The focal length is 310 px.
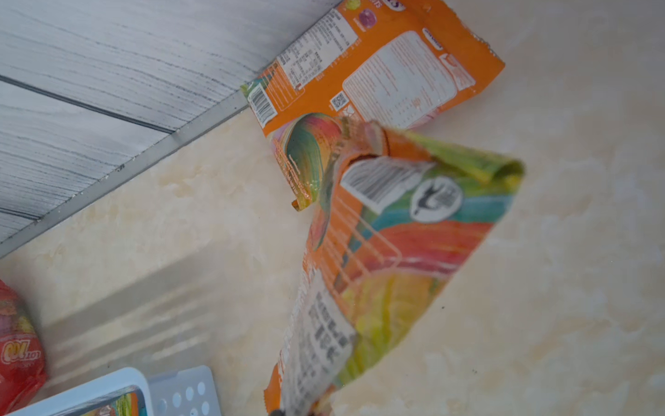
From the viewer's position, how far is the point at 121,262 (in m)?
0.306

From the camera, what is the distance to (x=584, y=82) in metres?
0.236

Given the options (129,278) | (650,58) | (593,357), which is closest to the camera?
(593,357)

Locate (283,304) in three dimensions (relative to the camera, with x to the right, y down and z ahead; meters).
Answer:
(-0.042, 0.075, 0.250)

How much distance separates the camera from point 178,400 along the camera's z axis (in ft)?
0.628

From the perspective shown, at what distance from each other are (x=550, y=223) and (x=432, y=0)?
165 mm

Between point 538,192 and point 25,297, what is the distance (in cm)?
54.9

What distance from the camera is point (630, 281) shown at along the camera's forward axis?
206 mm

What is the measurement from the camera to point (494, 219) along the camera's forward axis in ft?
0.194

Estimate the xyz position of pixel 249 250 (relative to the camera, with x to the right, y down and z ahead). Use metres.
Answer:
(-0.075, 0.036, 0.268)

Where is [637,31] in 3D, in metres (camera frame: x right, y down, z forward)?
(0.189, -0.102, 0.236)

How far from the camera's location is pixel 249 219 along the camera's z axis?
275 mm

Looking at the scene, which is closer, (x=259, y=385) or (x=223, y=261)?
(x=259, y=385)

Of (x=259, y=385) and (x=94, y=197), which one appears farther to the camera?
(x=94, y=197)

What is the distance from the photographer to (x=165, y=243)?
0.295m

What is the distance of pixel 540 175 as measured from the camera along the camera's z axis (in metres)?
0.230

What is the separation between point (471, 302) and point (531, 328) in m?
0.036

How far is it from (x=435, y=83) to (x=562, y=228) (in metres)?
0.120

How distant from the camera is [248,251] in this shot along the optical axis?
0.268m

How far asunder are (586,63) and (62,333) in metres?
0.530

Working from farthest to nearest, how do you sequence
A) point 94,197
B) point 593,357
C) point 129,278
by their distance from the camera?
point 94,197 → point 129,278 → point 593,357

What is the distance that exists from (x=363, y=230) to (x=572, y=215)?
205 millimetres

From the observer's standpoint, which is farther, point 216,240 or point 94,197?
point 94,197
